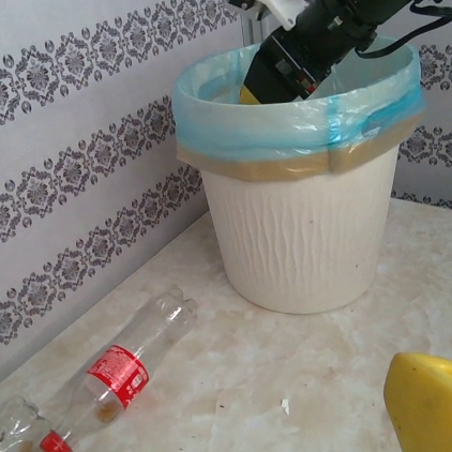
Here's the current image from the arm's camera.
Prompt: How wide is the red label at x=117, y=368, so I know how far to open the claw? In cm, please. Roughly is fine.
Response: 6 cm.

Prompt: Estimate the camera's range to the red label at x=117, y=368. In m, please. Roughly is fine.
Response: 0.47 m.

